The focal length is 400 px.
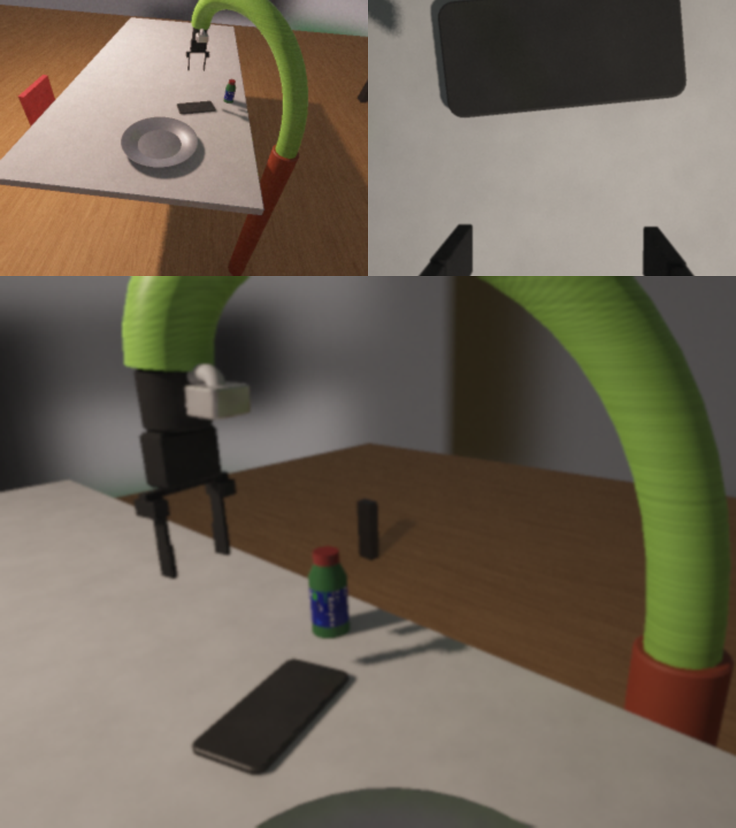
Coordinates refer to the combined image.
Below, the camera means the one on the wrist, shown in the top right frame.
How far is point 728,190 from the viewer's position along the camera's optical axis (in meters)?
0.273

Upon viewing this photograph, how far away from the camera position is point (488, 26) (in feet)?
0.839

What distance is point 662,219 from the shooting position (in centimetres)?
27.6

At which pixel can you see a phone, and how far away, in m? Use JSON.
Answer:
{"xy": [563, 49], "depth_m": 0.257}

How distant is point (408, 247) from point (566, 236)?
110 mm

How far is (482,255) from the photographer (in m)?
0.280

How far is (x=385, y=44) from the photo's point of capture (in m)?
0.266

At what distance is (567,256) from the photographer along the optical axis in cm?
27.9

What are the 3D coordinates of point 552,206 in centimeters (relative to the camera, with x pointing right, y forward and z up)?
(0.0, 27.6, -4.7)

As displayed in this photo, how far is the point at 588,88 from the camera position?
259 mm

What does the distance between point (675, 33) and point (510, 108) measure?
0.383 ft

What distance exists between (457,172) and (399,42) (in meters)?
0.095

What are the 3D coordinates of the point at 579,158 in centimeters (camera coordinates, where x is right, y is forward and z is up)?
(1.8, 27.2, -1.3)

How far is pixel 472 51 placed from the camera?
25.7 cm
